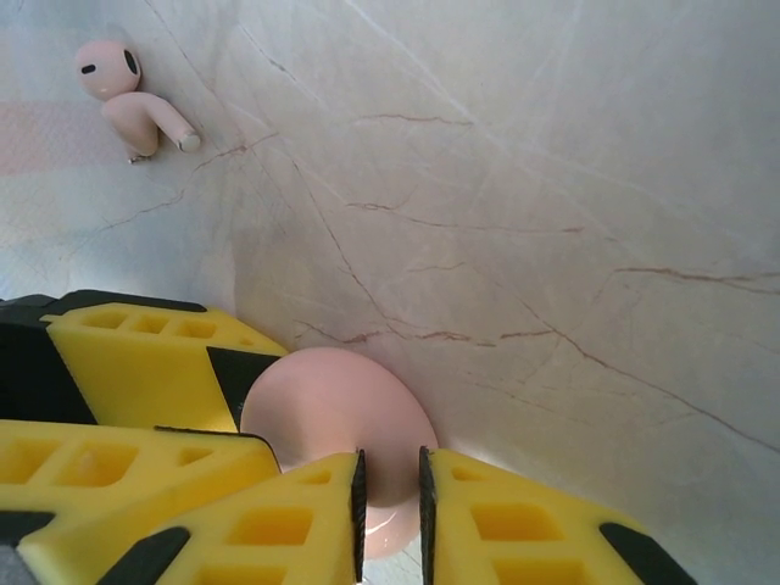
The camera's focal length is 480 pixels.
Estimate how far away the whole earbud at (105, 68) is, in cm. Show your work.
Physical size ≈ 1.5 cm
Edge pixels: (79, 77), (136, 58)
Apparent size = √((136 − 79)² + (77 − 58)²) = 60 px
Distance from the camera = focal length × physical size / apparent size = 480 × 1.5 / 60 = 12.0 cm
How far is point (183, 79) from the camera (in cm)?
12.1
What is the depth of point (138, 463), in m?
0.08
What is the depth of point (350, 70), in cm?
8.8
